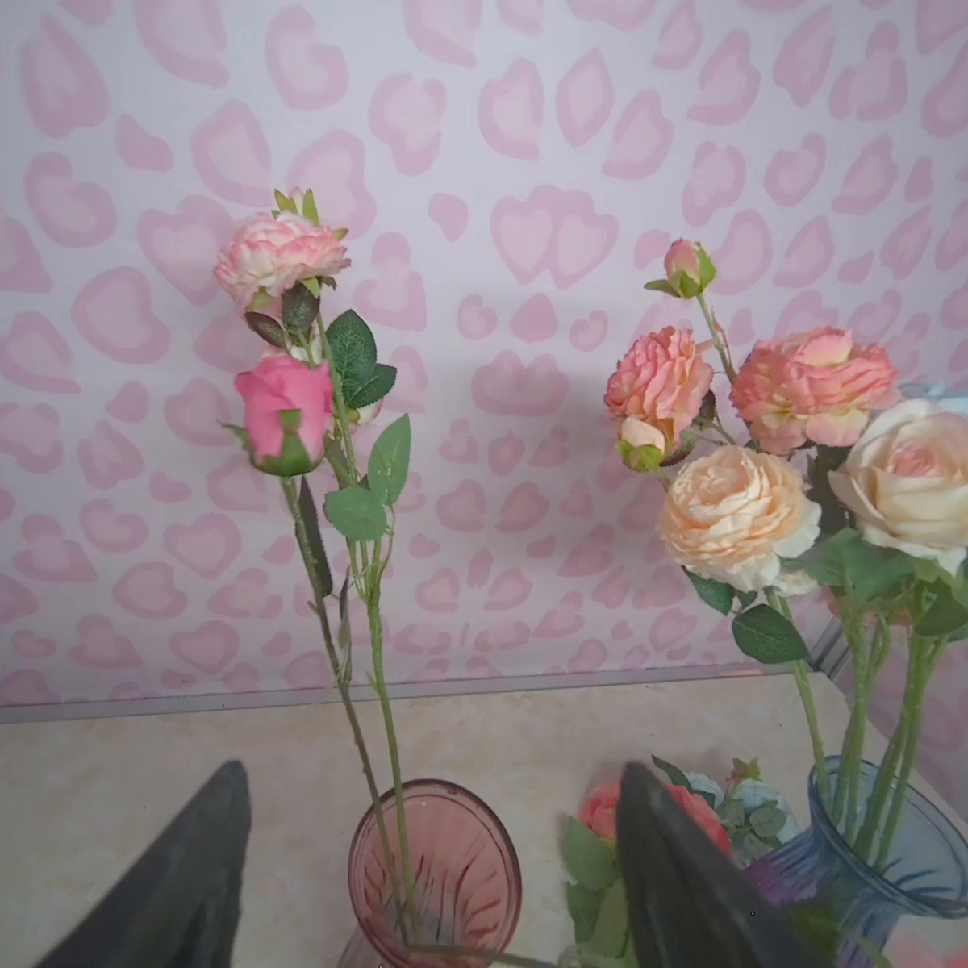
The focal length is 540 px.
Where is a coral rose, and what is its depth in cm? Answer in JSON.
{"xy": [811, 385], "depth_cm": 28.1}
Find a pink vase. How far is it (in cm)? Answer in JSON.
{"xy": [461, 844], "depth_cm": 33.5}
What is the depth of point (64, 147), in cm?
38.0
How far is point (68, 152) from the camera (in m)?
0.38
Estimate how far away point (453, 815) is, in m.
0.34
